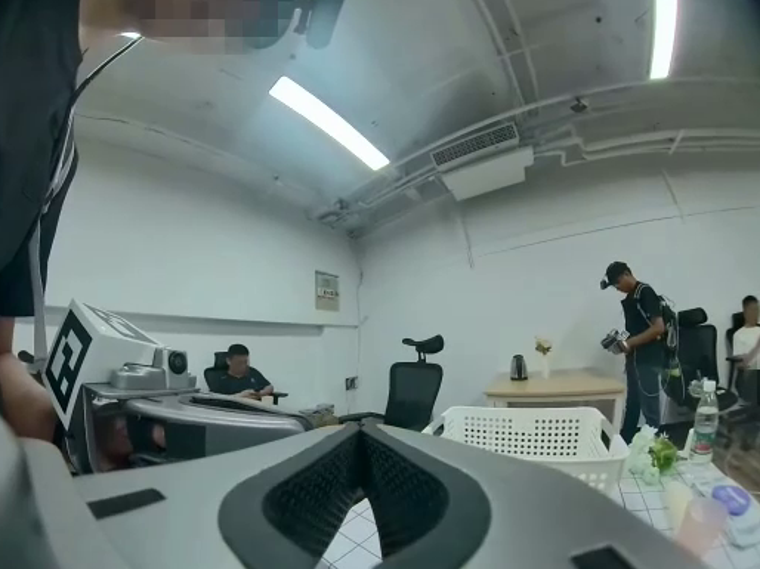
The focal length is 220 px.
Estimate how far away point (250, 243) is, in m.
2.46
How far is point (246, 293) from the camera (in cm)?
238.0
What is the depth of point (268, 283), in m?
2.61
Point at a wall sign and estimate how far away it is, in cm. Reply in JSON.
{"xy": [328, 290], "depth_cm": 336.3}
